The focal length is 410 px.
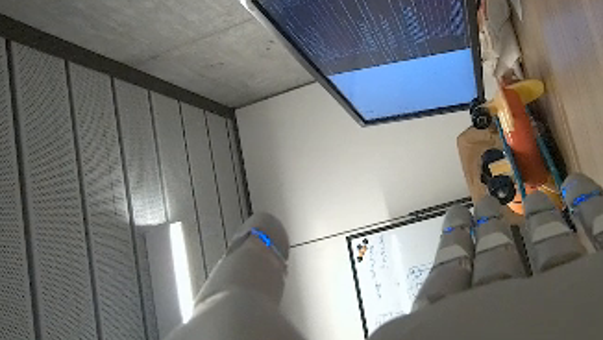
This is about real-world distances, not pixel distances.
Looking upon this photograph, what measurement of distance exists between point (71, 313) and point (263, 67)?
1.315 m

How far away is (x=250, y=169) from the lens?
8.874 feet

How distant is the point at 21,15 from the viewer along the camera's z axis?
1.750 m

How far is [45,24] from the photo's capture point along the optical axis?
1.810 metres

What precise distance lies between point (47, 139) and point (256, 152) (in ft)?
3.775

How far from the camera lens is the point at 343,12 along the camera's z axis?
0.725m

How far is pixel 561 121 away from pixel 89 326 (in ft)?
5.450

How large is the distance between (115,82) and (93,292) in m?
0.866

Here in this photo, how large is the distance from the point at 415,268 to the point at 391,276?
0.428ft

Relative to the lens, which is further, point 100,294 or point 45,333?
point 100,294

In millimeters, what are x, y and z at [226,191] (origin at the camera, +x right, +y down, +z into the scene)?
(-395, 113, 2518)

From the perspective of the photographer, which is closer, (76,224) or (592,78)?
(592,78)

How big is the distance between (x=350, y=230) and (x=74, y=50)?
1.451 meters

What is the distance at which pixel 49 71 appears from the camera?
1836 mm

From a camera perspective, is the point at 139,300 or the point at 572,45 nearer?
the point at 572,45

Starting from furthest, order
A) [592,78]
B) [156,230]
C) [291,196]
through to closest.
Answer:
[291,196] → [156,230] → [592,78]

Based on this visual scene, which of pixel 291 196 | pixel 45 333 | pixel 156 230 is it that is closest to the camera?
pixel 45 333

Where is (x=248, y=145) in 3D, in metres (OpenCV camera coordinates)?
(-0.298, -0.144, 2.741)

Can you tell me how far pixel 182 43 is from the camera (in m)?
2.029

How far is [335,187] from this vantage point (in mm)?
2410

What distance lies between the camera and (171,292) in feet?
6.105

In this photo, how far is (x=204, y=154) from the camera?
2467 mm

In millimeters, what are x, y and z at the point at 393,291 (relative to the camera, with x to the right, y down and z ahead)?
(463, 556, 1987)
